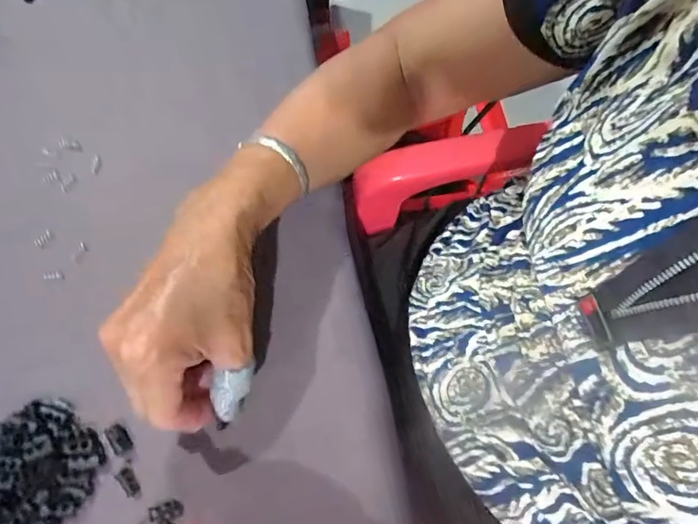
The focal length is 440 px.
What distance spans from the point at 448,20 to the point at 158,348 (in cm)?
27.6

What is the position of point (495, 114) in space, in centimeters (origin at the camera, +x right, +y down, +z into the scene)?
(13.1, -13.2, 39.6)

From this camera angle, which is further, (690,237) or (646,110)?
(646,110)

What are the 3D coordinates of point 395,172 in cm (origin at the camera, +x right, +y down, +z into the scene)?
(4.1, -7.9, 39.1)

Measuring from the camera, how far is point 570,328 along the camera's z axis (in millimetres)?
232

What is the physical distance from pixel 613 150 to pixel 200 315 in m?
0.224

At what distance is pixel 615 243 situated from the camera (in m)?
0.211

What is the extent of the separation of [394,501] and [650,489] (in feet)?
0.500

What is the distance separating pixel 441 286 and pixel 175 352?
19.2 cm

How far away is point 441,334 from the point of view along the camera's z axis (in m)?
0.310

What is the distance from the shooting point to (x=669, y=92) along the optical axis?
0.633 feet

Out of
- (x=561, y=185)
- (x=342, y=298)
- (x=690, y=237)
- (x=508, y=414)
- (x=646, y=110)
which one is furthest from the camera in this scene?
(x=342, y=298)

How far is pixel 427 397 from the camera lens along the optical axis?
0.299 metres

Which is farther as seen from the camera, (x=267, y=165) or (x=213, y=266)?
(x=267, y=165)

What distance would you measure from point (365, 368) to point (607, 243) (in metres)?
0.172

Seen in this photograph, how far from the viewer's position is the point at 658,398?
0.188 meters

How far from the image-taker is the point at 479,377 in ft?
0.913

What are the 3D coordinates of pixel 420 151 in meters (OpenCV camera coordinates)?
(0.064, -0.098, 0.392)

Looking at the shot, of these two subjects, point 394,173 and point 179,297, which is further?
point 394,173

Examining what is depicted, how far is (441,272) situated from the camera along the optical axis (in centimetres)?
34.4

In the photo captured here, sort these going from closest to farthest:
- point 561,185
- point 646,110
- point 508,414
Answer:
point 646,110
point 561,185
point 508,414

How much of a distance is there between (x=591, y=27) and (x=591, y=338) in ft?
0.523

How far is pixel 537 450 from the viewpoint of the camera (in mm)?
263
